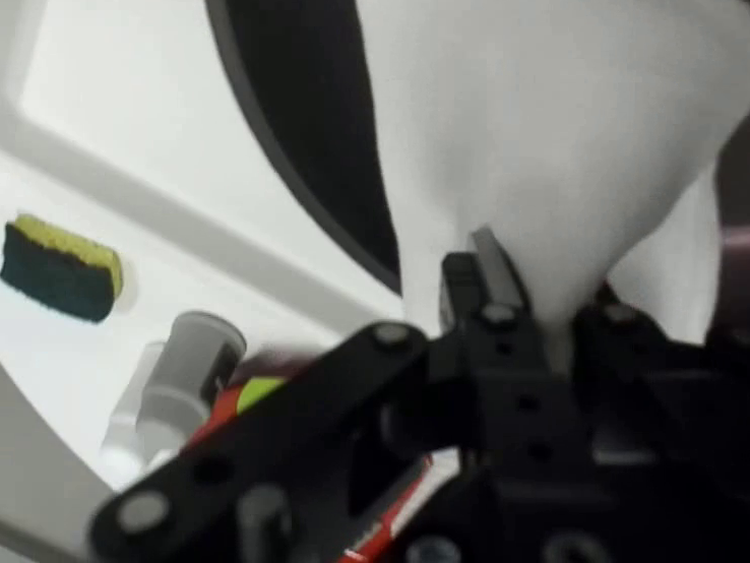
A grasp on the sponge requires a jaw opening of about 7 cm.
Along the camera's viewing axis, the sponge is 41 cm out.
